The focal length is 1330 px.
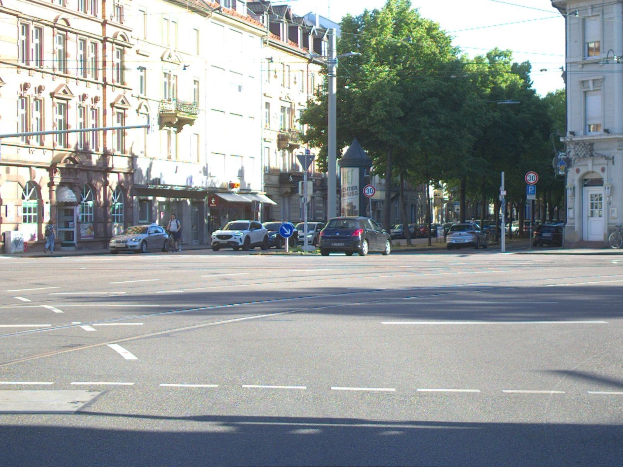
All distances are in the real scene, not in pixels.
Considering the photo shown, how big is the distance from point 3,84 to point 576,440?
56.4 m

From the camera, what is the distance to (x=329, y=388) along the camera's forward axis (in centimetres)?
1094

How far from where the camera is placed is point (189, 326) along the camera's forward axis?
16218 millimetres

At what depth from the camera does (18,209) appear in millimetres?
63349

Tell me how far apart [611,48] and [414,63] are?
11.2 m

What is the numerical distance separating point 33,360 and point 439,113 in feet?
189

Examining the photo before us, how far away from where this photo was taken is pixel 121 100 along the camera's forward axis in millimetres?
73751

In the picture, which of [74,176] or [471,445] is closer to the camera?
[471,445]

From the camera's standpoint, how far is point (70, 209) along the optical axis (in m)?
69.8

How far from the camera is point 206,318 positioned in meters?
17.5

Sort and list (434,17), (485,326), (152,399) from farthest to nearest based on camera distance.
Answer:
(434,17) → (485,326) → (152,399)

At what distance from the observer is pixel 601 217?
194ft

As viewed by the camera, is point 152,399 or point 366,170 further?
point 366,170

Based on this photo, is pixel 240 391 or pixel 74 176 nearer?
pixel 240 391

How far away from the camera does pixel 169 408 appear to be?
9.73 meters

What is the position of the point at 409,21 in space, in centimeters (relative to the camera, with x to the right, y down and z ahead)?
(522, -1120, 7074)

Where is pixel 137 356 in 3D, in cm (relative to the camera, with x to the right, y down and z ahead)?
(-170, 119, 1309)

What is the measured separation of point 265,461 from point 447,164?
72167 mm

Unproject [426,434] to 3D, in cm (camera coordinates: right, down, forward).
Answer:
(76, 133, 887)

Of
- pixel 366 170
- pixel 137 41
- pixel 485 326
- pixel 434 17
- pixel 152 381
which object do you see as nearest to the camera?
pixel 152 381

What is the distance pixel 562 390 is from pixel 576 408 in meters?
1.07

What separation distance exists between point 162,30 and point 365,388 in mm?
70149

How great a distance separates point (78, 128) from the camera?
58.1 m
